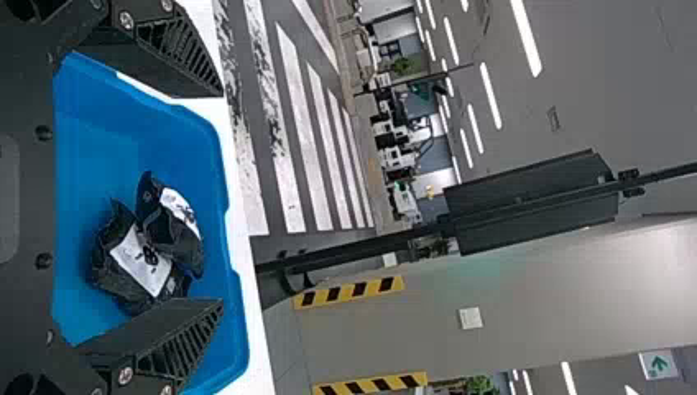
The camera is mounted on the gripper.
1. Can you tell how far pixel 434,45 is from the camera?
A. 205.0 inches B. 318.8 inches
B
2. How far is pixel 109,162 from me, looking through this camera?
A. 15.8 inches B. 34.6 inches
A
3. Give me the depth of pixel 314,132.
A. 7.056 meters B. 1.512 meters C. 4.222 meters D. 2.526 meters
C
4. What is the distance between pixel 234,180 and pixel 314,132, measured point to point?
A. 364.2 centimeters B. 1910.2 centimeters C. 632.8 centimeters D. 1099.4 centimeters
A
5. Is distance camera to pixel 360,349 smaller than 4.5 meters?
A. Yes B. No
A
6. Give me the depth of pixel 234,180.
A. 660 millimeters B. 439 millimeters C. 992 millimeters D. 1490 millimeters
A
